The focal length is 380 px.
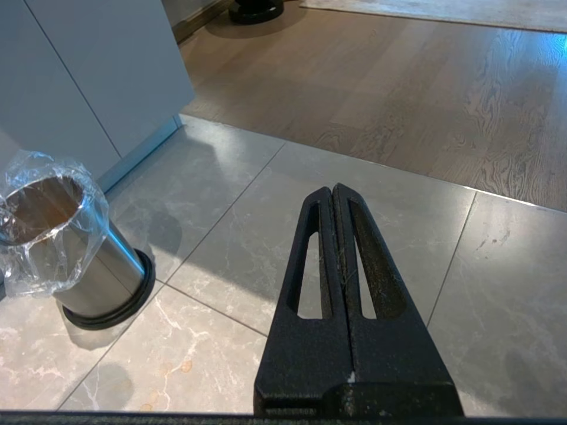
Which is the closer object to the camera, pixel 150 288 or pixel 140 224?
pixel 150 288

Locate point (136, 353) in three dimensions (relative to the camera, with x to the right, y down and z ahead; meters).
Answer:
(-0.314, 0.303, 0.822)

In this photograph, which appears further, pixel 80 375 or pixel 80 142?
pixel 80 142

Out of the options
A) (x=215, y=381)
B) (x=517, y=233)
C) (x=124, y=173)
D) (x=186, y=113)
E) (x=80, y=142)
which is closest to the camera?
(x=215, y=381)

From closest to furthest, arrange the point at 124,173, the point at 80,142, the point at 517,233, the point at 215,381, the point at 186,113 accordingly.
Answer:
the point at 215,381
the point at 517,233
the point at 80,142
the point at 124,173
the point at 186,113

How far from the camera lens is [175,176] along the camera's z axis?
1175mm

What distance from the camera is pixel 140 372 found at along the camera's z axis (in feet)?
2.61

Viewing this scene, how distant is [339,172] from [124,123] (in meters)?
0.63

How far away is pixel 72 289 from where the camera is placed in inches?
30.94

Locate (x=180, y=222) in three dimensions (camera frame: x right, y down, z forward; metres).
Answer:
(-0.279, 0.029, 1.051)

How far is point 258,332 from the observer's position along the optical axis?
2.646 feet

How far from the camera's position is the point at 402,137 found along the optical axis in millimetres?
1140

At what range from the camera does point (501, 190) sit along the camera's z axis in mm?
950

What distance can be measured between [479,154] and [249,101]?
80.4 cm

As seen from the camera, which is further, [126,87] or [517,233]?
[126,87]

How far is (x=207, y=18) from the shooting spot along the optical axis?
6.611ft

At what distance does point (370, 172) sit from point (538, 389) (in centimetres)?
63.7

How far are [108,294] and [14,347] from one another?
0.27 metres

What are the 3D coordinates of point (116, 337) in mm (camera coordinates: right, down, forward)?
(-369, 278, 855)

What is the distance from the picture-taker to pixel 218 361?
2.563 ft

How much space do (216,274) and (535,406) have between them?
0.69 metres

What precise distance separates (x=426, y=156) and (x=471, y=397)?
0.65 metres

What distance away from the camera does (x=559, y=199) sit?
0.90 m
